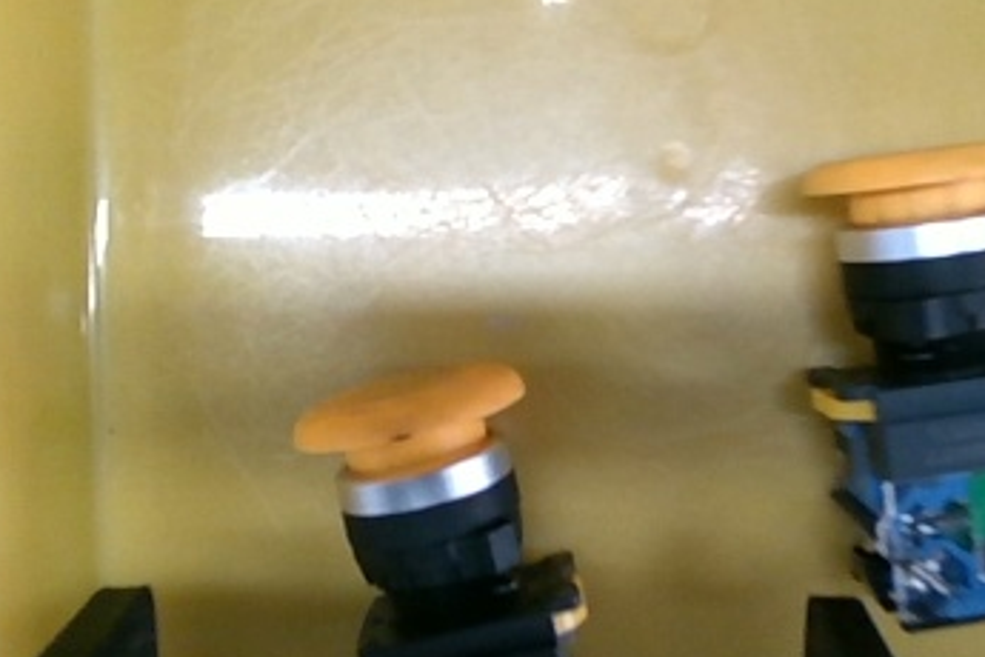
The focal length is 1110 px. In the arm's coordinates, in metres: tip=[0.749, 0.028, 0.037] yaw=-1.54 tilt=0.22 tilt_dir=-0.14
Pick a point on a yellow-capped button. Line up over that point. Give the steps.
Yellow-capped button: at (406, 424)
Going straight down, the gripper lands at: (493, 602)
Offset right in the picture ≈ -0.013 m
Offset up in the picture ≈ 0.029 m
Picture right, in the arm's axes = (cos(yaw), sin(yaw)) = (cos(-1.54), sin(-1.54)) = (0.031, -1.000)
Picture up, in the arm's axes = (-sin(yaw), cos(yaw)) = (1.000, 0.031)
Move = offset right * picture right + offset up * picture up = -0.013 * (0.031, -1.000) + 0.029 * (1.000, 0.031) = (0.029, 0.014) m
Goal = tip + move = (0.749, 0.028) + (0.029, 0.014) = (0.778, 0.042) m
Distance to move = sqrt(0.029^2 + 0.014^2) = 0.032 m
Lined up already (within 0.02 m)? 0.032 >= 0.02, so no
